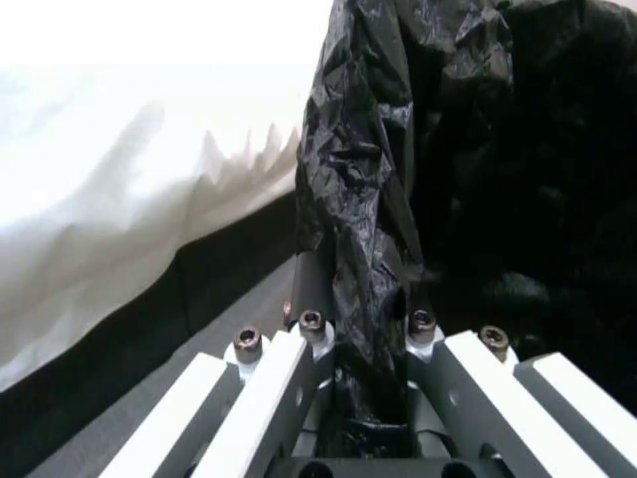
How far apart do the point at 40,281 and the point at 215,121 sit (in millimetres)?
165

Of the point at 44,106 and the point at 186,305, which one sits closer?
the point at 44,106

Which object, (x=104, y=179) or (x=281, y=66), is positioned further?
(x=281, y=66)

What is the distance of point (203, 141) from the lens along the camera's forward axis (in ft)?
0.972

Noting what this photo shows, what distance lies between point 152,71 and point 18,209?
0.117 meters

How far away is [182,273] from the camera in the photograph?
37.3 centimetres

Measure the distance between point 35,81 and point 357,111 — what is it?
0.213 m

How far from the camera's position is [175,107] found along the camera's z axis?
272mm

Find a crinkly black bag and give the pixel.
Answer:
(464, 165)

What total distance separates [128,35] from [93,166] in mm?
81

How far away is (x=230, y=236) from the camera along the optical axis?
0.426m

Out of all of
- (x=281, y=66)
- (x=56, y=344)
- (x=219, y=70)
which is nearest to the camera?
(x=56, y=344)

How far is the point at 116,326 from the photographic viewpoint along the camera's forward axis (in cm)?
31.8

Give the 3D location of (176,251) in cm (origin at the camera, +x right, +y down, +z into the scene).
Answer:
(-15.4, 0.7, 34.6)

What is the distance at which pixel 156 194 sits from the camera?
10.44 inches

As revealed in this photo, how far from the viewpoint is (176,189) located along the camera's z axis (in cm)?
28.1

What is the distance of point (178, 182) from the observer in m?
0.279

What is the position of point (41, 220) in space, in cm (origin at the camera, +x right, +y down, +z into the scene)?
(-17.9, -1.1, 20.6)
